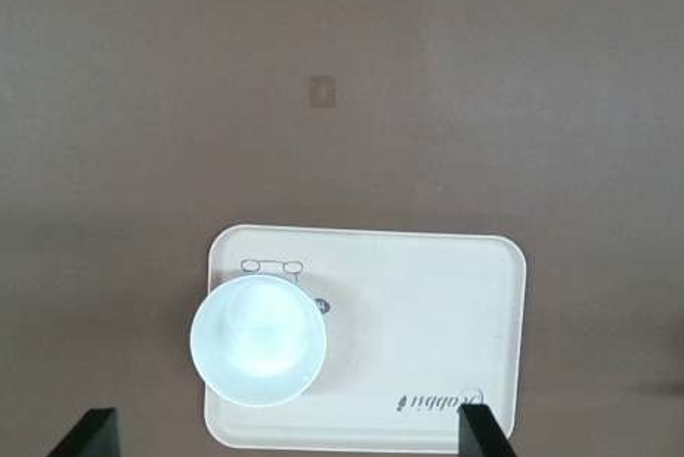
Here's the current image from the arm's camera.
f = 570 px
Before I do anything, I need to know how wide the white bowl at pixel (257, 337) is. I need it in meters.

Approximately 0.120 m.

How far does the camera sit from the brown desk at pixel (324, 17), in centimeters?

53.8 cm from the camera.

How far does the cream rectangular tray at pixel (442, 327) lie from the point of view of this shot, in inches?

22.2 in.

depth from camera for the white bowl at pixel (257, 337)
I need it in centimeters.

54.2 cm.

